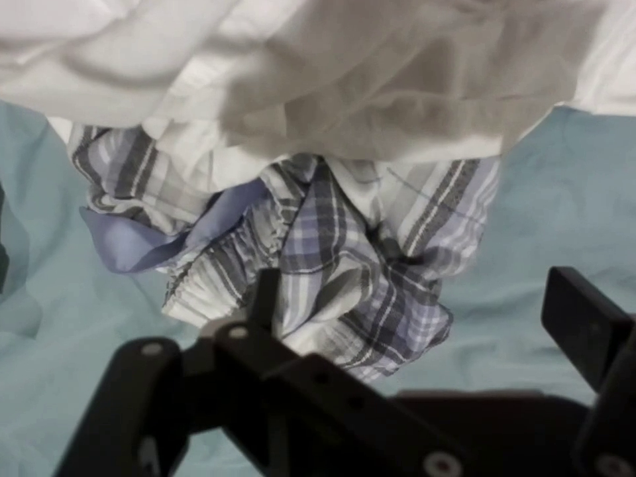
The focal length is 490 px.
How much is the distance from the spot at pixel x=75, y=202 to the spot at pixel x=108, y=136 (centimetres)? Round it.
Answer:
Looks like 13 centimeters.
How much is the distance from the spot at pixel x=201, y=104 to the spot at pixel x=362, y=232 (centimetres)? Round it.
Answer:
Looks like 9 centimeters.
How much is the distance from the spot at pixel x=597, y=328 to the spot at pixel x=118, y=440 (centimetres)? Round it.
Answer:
Looks like 12 centimeters.
